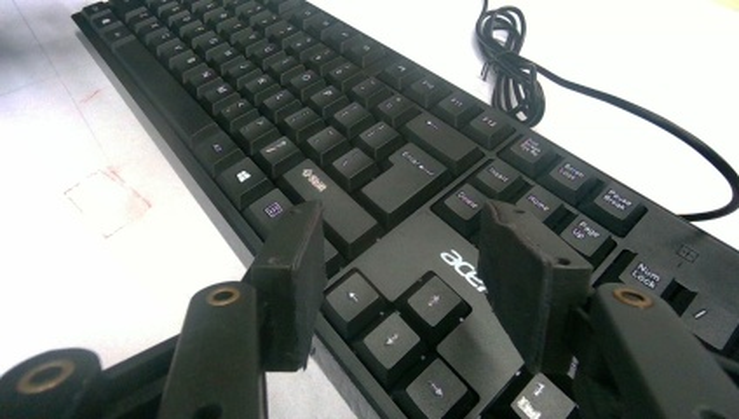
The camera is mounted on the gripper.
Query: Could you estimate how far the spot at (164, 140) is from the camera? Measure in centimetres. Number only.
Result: 18.6
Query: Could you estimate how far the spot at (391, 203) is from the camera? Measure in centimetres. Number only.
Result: 14.7
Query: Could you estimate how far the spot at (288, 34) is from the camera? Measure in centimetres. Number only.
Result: 22.4
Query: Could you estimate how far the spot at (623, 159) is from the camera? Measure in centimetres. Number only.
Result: 18.6
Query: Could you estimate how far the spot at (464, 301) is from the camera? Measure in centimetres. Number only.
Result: 12.5
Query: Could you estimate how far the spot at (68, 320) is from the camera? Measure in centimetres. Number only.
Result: 14.4
